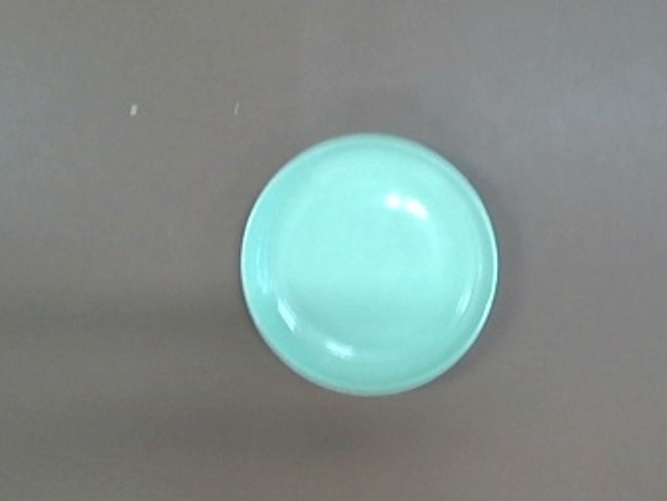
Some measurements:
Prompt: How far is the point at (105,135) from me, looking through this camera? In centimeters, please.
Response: 64.2 cm

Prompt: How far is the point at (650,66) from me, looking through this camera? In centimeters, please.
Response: 57.4 cm

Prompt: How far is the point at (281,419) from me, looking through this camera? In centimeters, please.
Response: 63.8 cm

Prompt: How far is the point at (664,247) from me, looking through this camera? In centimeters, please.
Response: 58.1 cm

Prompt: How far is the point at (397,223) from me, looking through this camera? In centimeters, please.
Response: 60.9 cm

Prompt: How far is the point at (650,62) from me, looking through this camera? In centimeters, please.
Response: 57.3 cm

